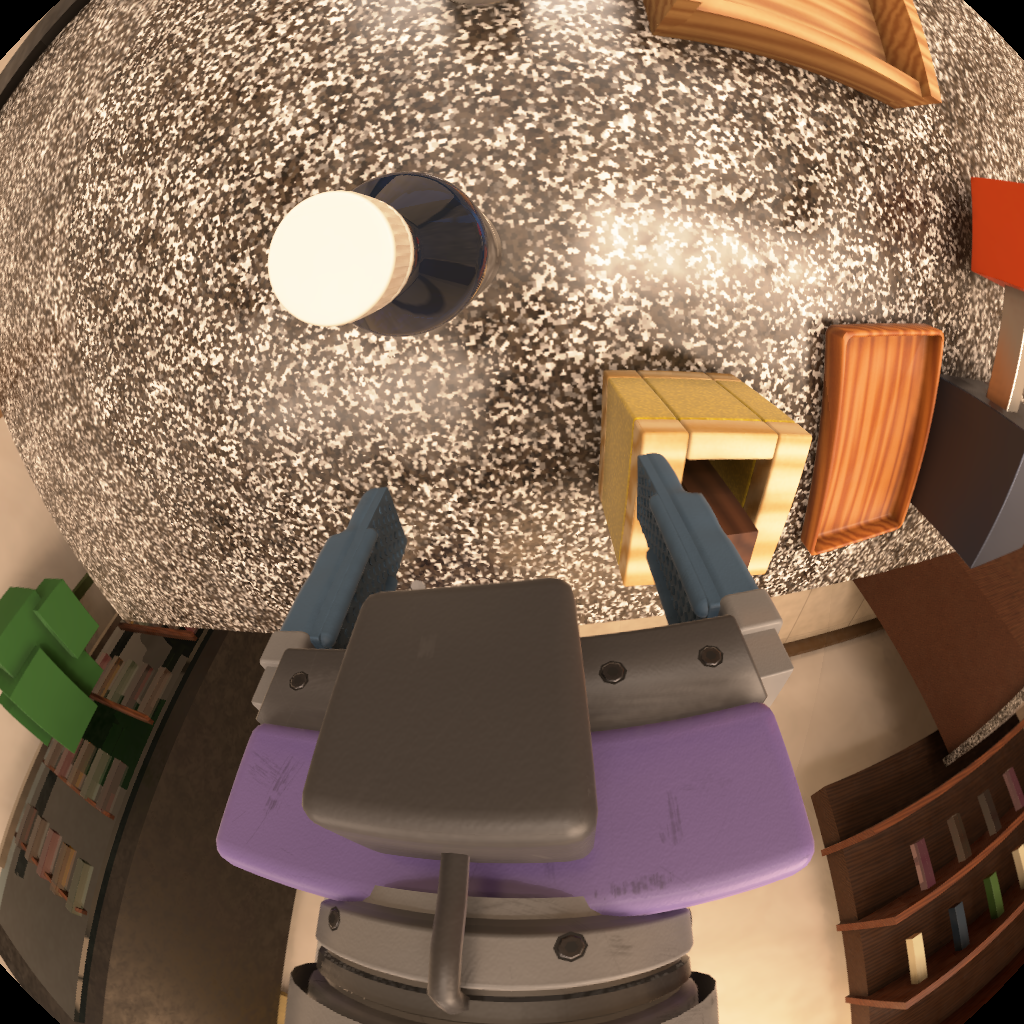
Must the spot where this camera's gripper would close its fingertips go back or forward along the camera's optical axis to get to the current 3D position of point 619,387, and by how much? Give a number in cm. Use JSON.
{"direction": "forward", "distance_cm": 7.5}

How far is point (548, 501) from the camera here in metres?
0.330

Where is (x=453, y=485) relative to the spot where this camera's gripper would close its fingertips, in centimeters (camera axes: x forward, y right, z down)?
(16.4, -4.7, -1.7)

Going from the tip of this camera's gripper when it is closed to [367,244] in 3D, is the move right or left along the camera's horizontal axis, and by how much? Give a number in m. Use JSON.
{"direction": "left", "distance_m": 0.033}

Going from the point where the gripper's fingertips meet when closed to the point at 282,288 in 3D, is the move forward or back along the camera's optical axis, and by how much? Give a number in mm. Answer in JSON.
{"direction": "back", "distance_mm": 80}

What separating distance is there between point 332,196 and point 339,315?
29mm

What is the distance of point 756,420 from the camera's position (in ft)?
0.627

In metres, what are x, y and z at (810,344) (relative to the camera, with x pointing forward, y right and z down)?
(0.240, 0.229, -0.129)

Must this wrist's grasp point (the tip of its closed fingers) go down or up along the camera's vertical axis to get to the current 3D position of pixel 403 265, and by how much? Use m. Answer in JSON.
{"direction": "up", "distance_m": 0.054}

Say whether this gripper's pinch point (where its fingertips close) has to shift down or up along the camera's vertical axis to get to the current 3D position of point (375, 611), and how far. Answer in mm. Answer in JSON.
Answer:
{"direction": "down", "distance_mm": 18}

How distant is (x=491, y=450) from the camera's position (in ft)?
0.998

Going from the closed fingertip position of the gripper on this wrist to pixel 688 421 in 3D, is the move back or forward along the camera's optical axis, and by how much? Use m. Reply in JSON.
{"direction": "forward", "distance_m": 0.031}

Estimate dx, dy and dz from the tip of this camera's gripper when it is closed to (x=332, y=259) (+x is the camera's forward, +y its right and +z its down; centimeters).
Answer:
(-8.3, -4.2, -5.3)

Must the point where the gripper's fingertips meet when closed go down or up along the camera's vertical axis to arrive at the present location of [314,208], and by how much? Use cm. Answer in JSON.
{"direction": "up", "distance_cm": 6.4}

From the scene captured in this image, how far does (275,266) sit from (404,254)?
32mm

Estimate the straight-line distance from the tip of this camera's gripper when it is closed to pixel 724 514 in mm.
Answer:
105

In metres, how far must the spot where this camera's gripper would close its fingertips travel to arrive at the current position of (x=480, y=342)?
0.148

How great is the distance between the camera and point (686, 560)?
3.85 inches

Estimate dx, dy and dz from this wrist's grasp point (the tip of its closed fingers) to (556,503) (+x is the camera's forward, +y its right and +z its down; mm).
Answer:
(172, 35, -2)
